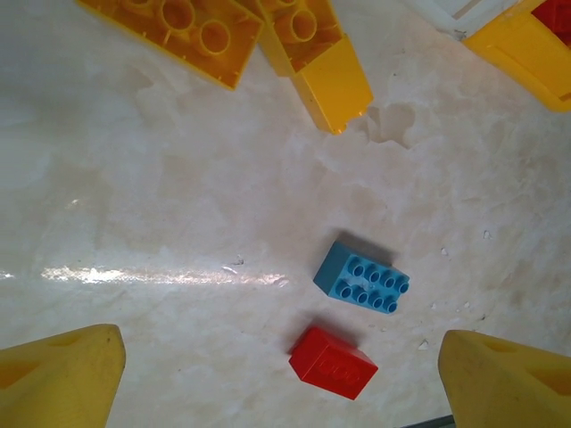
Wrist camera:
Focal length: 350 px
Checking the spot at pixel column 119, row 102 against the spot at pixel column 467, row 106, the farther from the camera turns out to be the spot at pixel column 467, row 106.
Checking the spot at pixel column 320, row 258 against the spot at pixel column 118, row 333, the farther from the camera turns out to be the spot at pixel column 320, row 258.
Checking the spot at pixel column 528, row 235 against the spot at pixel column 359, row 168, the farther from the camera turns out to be the spot at pixel column 528, row 235.
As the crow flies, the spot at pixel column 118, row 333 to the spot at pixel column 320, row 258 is sixteen centimetres.
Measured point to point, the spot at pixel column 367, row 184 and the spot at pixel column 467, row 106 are nine centimetres apart.
